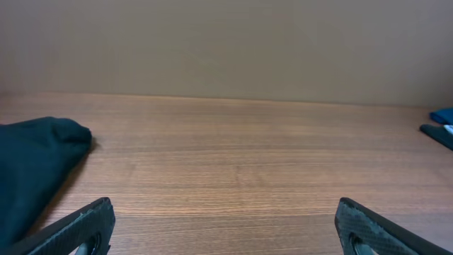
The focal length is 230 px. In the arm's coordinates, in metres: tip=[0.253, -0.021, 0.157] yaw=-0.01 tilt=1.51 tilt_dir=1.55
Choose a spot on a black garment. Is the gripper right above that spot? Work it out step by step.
Black garment: pixel (46, 142)
Going straight down, the gripper lands: below the picture
Error right in the picture ≈ -0.257 m
Error up in the picture ≈ 0.215 m
Picture right, in the arm's axes = (cos(yaw), sin(yaw)) = (cos(-0.01), sin(-0.01)) = (1.000, -0.010)
Picture up, in the arm's axes = (-sin(yaw), cos(yaw)) = (0.010, 1.000)
Move = error right × picture right + error up × picture up = -0.257 × (1.000, -0.010) + 0.215 × (0.010, 1.000) = (-0.255, 0.218) m
Target = tip + move = (0.253, -0.021) + (-0.255, 0.218) = (-0.002, 0.197) m
Length of the move = √((-0.255)² + 0.218²) = 0.335 m
Lined up (within 0.02 m)? 0.335 ≥ 0.02, so no
